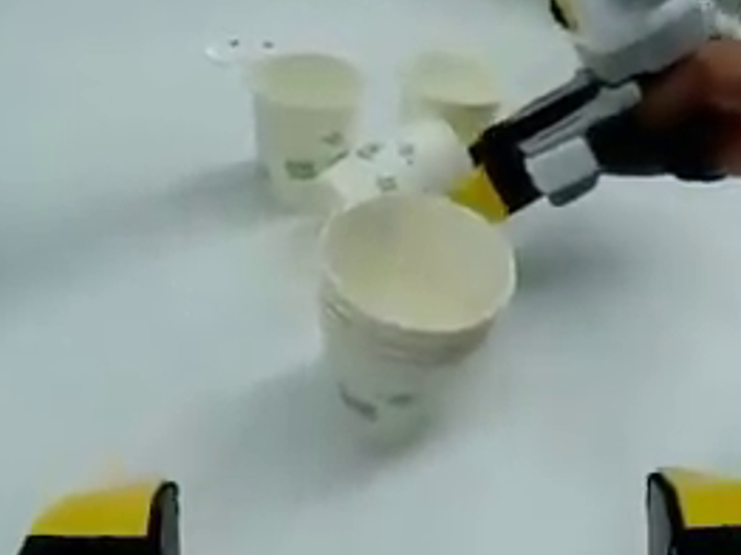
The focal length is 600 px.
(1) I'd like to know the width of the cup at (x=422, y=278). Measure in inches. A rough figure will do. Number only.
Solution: 3
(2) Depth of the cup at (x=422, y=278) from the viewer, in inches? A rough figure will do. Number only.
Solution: 9
